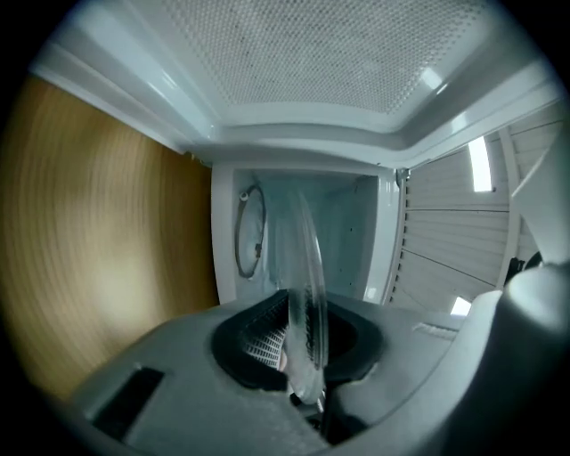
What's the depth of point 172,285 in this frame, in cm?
Estimated at 11.4 cm.
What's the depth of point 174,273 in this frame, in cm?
Estimated at 11.8 cm.
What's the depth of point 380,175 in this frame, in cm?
Estimated at 12.9 cm.
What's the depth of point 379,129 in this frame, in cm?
Estimated at 7.3 cm.
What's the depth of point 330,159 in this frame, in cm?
Estimated at 12.3 cm.
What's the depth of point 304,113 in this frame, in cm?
Estimated at 7.4 cm.
